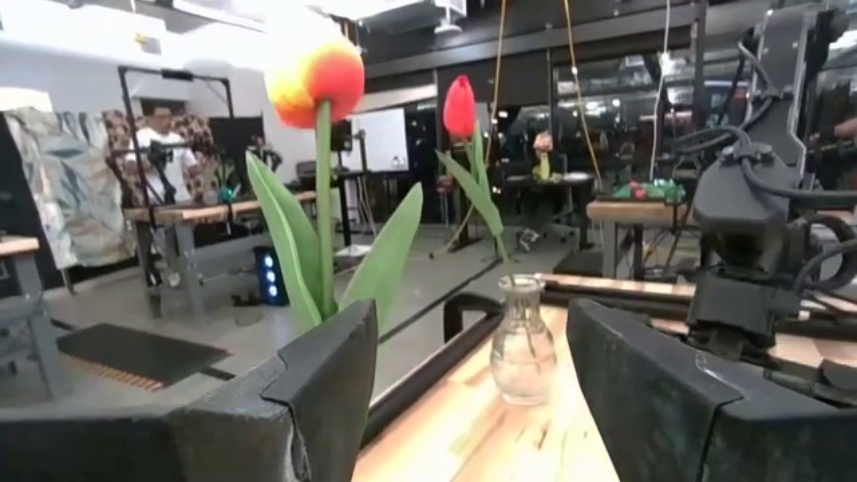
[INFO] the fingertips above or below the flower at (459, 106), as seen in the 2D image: Below
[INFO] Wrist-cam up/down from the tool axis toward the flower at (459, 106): Up
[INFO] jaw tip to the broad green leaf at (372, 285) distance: 4 centimeters
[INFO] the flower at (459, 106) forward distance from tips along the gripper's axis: 30 centimeters
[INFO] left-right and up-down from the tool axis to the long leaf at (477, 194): 3 centimeters to the right and 4 centimeters down
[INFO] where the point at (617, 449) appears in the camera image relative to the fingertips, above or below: Below
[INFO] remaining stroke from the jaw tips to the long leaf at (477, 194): 30 centimeters
